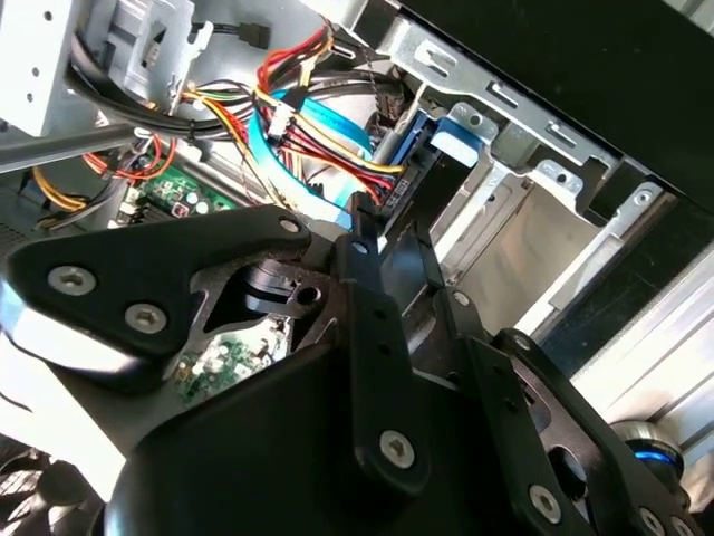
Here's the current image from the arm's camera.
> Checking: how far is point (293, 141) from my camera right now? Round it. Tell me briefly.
From the lens, point (293, 141) is about 16 centimeters away.
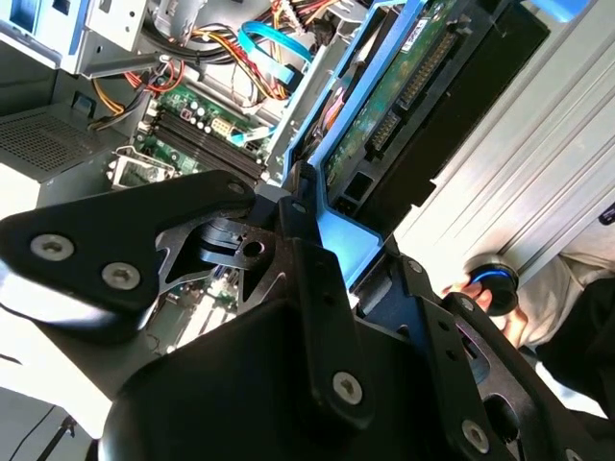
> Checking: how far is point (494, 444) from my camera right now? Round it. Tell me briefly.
From the lens, point (494, 444) is about 7 centimeters away.
